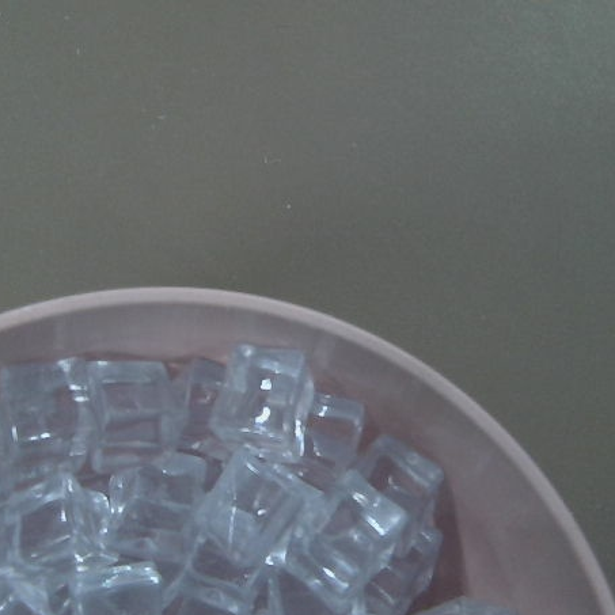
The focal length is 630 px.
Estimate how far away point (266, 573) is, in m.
0.167
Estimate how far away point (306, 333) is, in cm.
14.6
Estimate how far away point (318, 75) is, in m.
0.252
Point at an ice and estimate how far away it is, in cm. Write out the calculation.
Position in the image: (266, 397)
Endpoints: (254, 449), (273, 349)
Apparent span = sqrt((273 - 254)^2 + (449 - 349)^2) = 102 px
Actual span: about 2.7 cm
Distance = focal length * actual span / apparent span = 630 * 2.7 / 102 = 16.7 cm
